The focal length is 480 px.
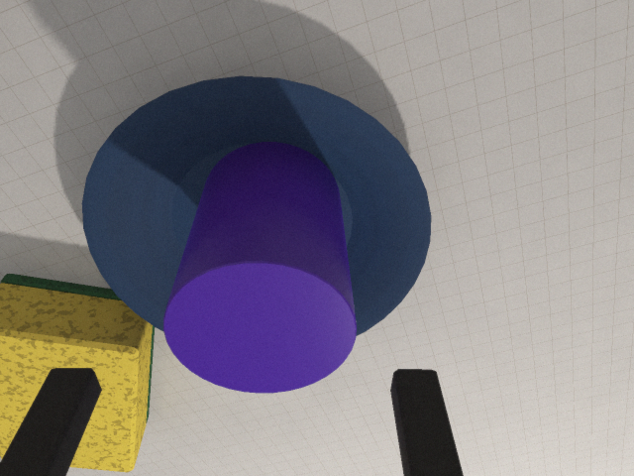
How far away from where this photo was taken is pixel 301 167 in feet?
0.58

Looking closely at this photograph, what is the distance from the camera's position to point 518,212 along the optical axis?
219 mm

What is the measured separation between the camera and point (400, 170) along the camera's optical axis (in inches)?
7.24

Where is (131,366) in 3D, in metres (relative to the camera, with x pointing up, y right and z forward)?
(-0.059, -0.086, 0.220)

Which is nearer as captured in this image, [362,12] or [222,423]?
[362,12]

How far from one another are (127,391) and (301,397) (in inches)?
4.31

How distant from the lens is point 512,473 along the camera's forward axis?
36.4 centimetres

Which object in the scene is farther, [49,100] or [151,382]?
[151,382]

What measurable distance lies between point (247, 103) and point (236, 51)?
0.069 ft

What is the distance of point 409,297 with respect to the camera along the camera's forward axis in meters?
0.25

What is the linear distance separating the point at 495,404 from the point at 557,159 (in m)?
0.18

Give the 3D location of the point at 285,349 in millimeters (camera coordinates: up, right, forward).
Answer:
(-35, -10, 150)

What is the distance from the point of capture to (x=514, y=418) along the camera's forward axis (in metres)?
0.32

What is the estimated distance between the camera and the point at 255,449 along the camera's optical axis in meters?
0.33

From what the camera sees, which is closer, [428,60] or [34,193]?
[428,60]

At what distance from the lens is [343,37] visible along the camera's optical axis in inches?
6.75

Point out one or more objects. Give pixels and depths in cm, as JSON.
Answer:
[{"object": "cylinder", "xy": [264, 275], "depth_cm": 13.2}, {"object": "sponge", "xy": [76, 339], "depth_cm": 21.1}, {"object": "plate", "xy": [223, 119], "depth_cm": 17.6}]

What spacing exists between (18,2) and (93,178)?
2.47 inches
